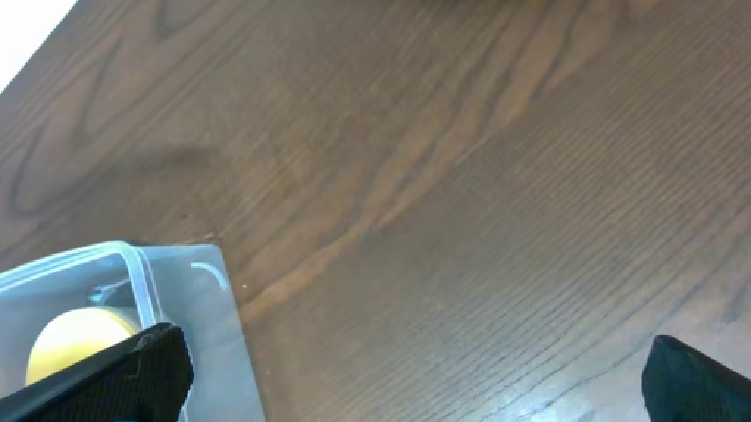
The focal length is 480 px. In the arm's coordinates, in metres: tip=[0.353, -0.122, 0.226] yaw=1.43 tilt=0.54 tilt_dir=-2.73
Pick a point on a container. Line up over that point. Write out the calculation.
Container: pixel (160, 284)
Where the gripper would land: (517, 256)
Offset right in the image ≈ -0.219 m
Offset up in the image ≈ -0.020 m
Image right, in the arm's axes = (cos(yaw), sin(yaw)) = (cos(1.43), sin(1.43)) = (0.140, 0.990)
Image up, in the arm's axes = (-sin(yaw), cos(yaw)) = (-0.990, 0.140)
Move = offset right × image right + offset up × image up = -0.219 × (0.140, 0.990) + (-0.020) × (-0.990, 0.140) = (-0.011, -0.220) m
Target = tip + move = (0.353, -0.122) + (-0.011, -0.220) = (0.342, -0.342) m
Length of the move = √((-0.011)² + (-0.220)²) = 0.220 m
Lined up to begin with (within 0.02 m)? 0.220 ≥ 0.02, so no
